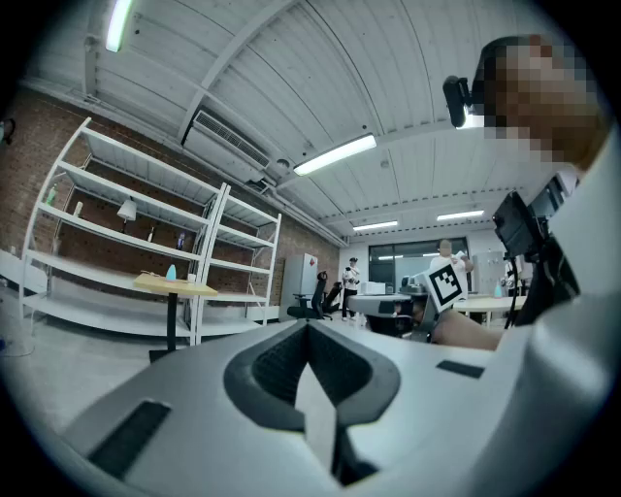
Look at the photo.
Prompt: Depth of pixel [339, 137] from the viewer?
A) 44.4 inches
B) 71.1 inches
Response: B

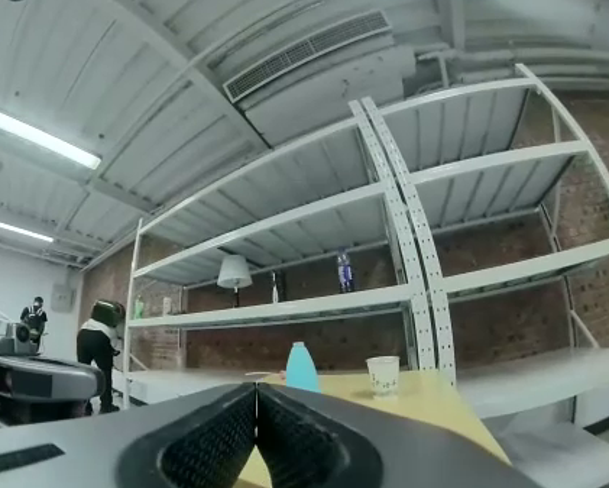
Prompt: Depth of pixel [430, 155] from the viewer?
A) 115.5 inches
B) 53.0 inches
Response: B

